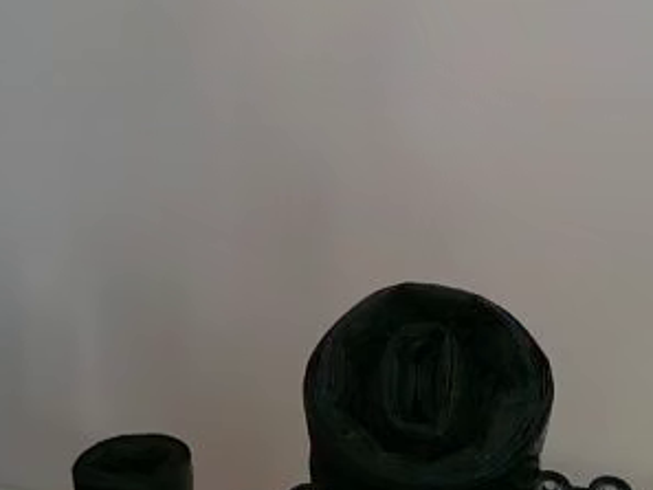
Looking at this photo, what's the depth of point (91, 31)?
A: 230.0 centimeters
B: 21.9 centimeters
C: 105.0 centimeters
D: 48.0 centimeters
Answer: D
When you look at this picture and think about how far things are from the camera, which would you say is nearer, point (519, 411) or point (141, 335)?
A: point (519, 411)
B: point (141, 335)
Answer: A
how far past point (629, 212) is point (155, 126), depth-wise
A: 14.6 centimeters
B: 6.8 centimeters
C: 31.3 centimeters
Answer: B
